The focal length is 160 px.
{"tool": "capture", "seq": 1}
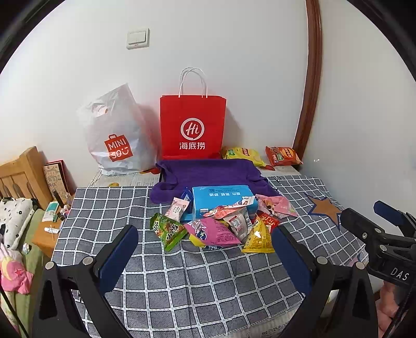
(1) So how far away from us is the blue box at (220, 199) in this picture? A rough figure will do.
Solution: I'd say 15 in.
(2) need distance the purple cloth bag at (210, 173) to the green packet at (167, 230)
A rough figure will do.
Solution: I'd say 13 in.
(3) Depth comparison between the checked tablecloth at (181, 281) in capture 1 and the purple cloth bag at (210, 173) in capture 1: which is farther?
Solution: The purple cloth bag is farther.
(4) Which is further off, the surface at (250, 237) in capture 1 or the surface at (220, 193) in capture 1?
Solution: The surface at (220, 193) in capture 1 is deeper.
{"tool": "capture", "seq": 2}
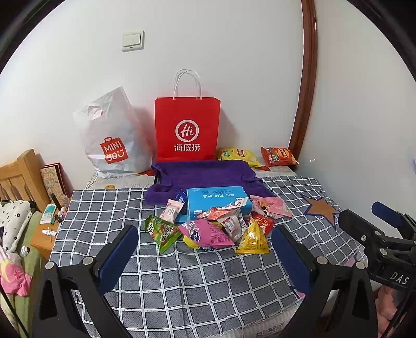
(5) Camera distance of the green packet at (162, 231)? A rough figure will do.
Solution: Its depth is about 12 in.
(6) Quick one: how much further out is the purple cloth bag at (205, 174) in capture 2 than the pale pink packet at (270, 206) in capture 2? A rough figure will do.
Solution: Depth difference is 8 in.
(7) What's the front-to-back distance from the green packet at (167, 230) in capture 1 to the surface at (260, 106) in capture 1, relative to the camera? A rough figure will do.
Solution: It's 13 in farther away.
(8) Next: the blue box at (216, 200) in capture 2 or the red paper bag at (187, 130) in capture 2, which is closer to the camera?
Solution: The blue box is closer.
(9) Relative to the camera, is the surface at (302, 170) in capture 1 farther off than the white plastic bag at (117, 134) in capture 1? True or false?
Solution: true
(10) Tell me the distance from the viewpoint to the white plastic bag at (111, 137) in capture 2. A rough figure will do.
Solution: It's 18 in away.
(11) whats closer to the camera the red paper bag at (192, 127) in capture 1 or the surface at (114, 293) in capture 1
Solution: Going with the surface at (114, 293) in capture 1.
